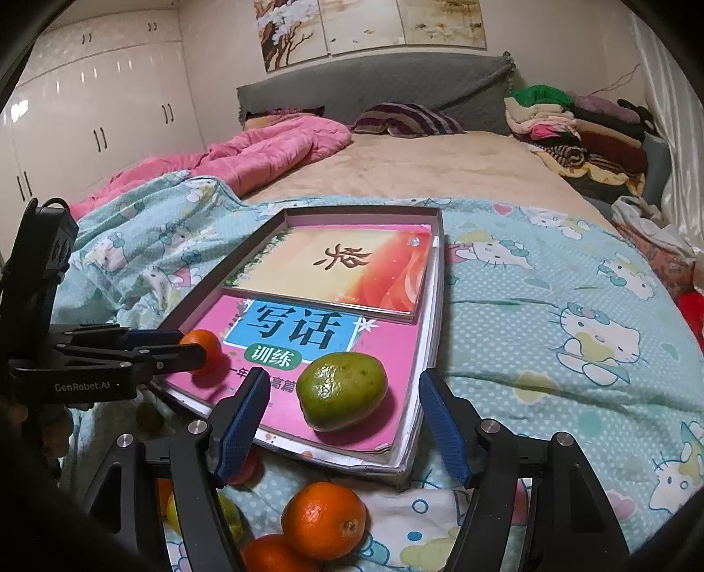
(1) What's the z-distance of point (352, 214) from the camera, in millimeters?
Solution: 355 mm
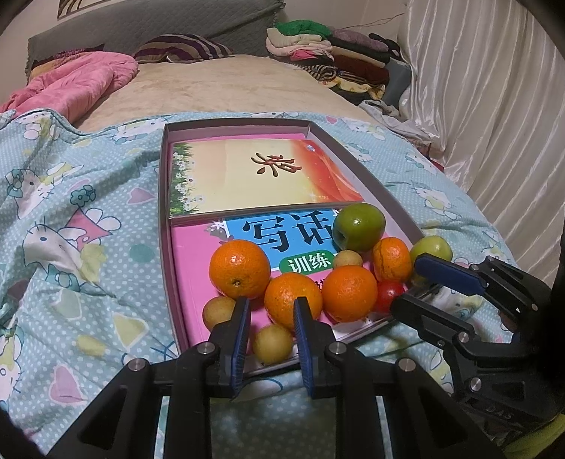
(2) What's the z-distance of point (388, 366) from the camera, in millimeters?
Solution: 66 mm
